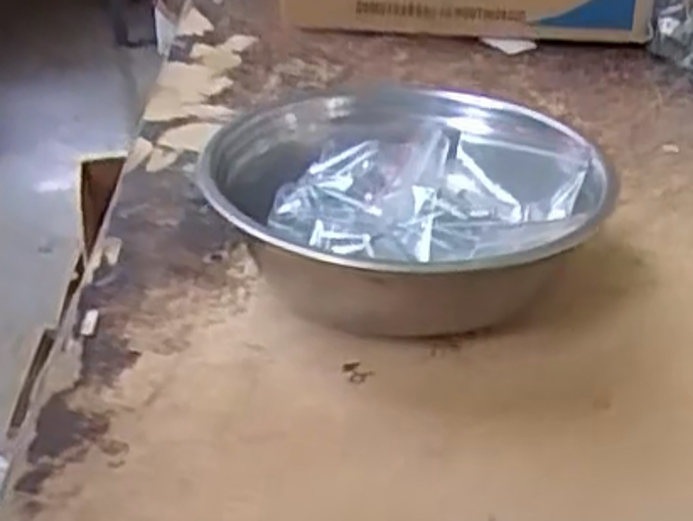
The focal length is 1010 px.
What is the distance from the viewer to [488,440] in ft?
1.41

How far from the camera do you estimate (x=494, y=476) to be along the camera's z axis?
409 millimetres

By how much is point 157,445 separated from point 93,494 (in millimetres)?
32

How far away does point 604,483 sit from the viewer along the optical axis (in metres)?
0.40

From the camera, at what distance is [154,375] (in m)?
0.47

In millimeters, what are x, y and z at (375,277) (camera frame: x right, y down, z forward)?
(13, 7, 433)

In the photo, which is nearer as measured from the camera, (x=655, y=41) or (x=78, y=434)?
(x=78, y=434)

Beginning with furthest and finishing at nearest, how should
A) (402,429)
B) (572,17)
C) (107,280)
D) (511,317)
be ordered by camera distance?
(572,17)
(107,280)
(511,317)
(402,429)

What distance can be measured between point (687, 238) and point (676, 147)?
0.481 feet

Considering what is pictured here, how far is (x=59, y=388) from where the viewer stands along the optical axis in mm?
463

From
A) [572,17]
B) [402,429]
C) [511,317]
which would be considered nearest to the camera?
[402,429]

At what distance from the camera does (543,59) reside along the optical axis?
0.83m

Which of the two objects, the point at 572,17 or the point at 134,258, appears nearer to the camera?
the point at 134,258

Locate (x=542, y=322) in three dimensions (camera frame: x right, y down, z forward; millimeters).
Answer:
(96, 31, 491)

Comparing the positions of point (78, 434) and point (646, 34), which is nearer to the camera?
point (78, 434)

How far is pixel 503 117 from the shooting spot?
1.863 ft

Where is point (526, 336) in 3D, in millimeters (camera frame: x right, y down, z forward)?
(88, 37, 485)

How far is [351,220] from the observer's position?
48.5 cm

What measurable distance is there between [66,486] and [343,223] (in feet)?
0.54

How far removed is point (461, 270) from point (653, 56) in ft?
1.66

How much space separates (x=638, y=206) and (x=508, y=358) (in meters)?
0.18

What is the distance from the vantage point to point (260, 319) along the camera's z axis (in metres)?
0.50
